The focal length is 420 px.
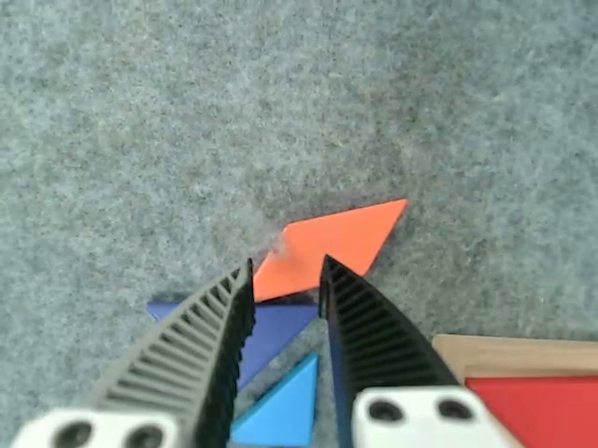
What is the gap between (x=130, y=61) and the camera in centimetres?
16.1

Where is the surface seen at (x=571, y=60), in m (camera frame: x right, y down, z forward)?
(0.116, -0.070, 0.179)

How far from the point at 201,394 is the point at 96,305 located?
0.10 m

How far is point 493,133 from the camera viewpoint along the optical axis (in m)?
0.18

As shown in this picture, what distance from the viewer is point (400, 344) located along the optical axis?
94 mm

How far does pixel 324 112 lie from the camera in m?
0.17

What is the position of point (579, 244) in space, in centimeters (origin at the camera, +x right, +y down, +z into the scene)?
(12.0, 0.8, 18.0)

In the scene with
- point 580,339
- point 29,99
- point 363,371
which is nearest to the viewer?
point 363,371

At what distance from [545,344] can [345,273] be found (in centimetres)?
10.1

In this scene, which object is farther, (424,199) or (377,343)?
(424,199)

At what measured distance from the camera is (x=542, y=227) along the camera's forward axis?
178mm

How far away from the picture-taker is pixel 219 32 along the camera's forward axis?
16.5 cm

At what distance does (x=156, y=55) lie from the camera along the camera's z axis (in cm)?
16.2

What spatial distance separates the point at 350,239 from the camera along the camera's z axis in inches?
6.30

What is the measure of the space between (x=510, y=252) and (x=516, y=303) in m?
0.02

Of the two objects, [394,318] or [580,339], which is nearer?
[394,318]

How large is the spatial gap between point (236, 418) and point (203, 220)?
0.08 meters
